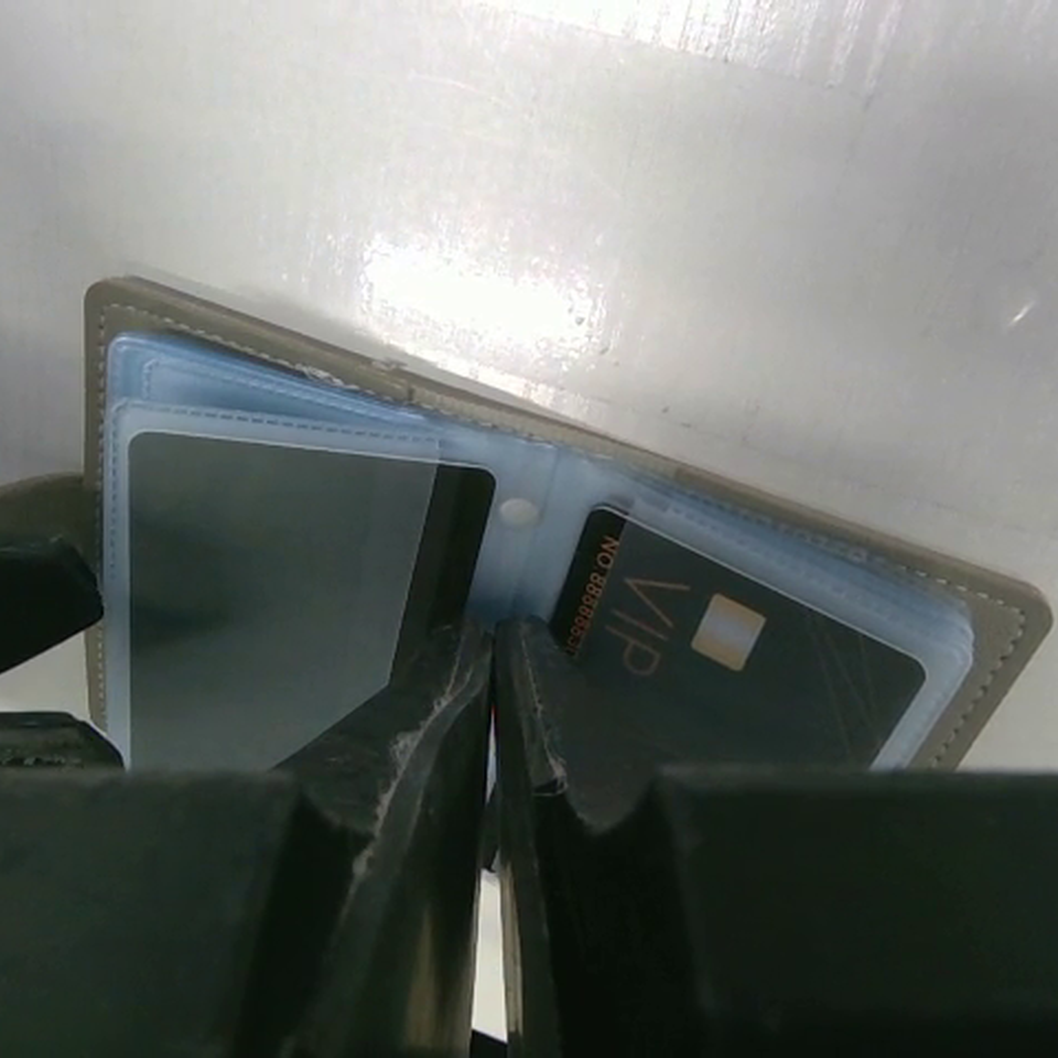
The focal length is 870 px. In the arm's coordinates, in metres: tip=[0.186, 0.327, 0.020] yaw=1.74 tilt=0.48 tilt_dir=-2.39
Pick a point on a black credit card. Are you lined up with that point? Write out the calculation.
Black credit card: at (726, 671)
Spot straight below the gripper: (500, 618)
Offset right in the picture ≈ 0.039 m
Offset up in the picture ≈ 0.004 m
Picture right, in the arm's axes = (cos(yaw), sin(yaw)) = (cos(1.74), sin(1.74)) = (-0.168, 0.986)
Picture up, in the arm's axes = (-sin(yaw), cos(yaw)) = (-0.986, -0.168)
Move = offset right * picture right + offset up * picture up = 0.039 * (-0.168, 0.986) + 0.004 * (-0.986, -0.168) = (-0.010, 0.038) m
New position = tip + move = (0.186, 0.327) + (-0.010, 0.038) = (0.176, 0.365) m
Length of the move = sqrt((-0.010)^2 + 0.038^2) = 0.039 m
Lined up (within 0.02 m)? 0.039 >= 0.02, so no
